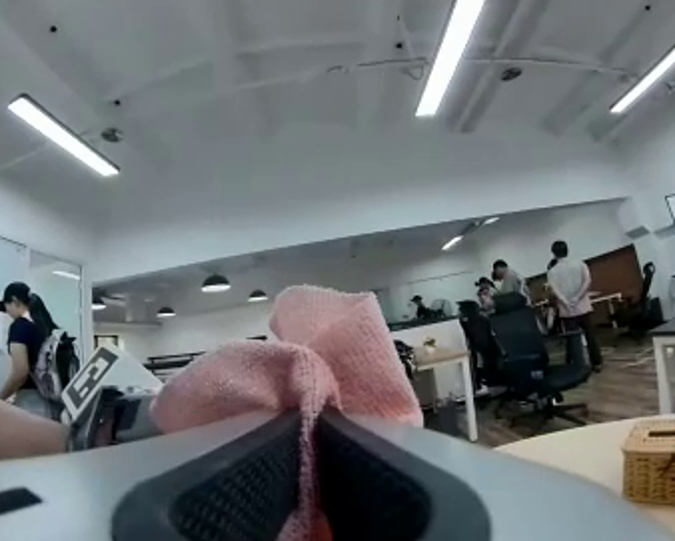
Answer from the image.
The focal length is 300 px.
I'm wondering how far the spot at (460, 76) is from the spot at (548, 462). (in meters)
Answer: 3.74 metres
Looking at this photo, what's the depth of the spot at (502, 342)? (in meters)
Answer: 2.41 metres
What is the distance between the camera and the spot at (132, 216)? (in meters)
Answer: 3.43 metres
